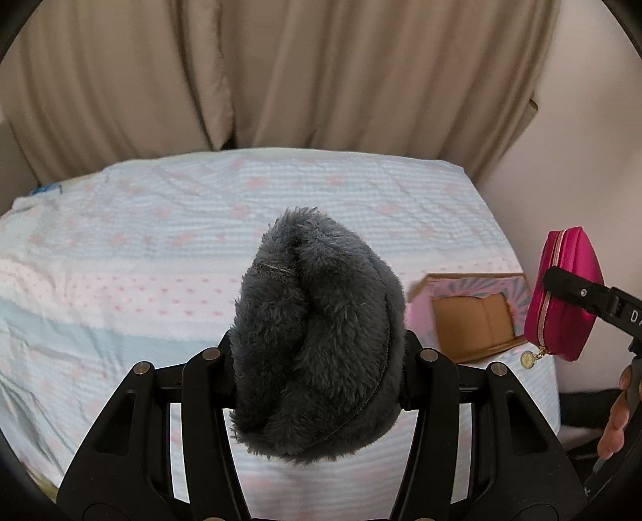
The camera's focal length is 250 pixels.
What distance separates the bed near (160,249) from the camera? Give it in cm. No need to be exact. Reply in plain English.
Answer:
Estimated at 52cm.
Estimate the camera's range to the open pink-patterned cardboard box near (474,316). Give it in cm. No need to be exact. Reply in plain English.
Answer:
48cm or so.
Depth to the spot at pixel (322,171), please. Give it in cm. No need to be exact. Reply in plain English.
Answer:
That's 70cm.
